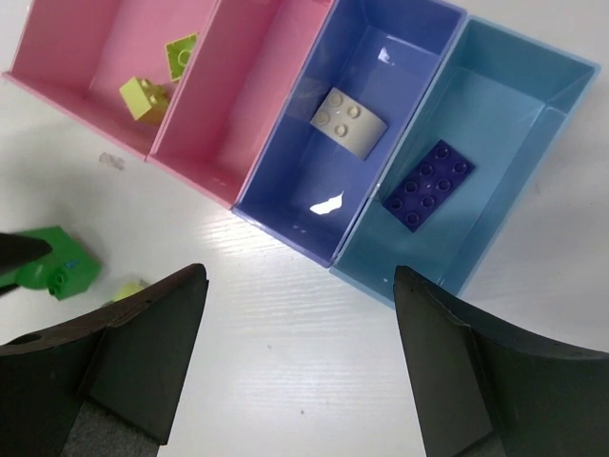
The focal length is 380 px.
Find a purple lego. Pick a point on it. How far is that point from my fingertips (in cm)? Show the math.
Where the fingertips would meet: pixel (298, 273), depth ≈ 14.9 cm
Purple lego: pixel (444, 168), depth ≈ 27.1 cm
Ahead = object depth - fingertip depth = 27.1 - 14.9 = 12.2 cm
Right of the fingertips ≈ 10.2 cm
Down from the fingertips ≈ -6.0 cm
Distance = √(ahead² + right² + down²) = √(12.2² + 10.2² + (-6.0)²) = 17.0 cm
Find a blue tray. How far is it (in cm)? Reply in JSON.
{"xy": [504, 95], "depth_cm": 26.4}
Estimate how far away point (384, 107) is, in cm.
28.6
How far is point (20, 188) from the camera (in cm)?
38.6
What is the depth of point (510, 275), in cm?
27.1
